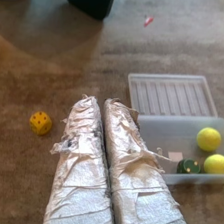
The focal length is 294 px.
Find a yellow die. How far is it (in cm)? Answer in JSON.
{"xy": [40, 122], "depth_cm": 84.3}
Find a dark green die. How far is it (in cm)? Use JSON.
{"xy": [188, 166], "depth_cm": 77.1}
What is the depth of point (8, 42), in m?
1.099
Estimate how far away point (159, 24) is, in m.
1.187
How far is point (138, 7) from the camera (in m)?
1.247
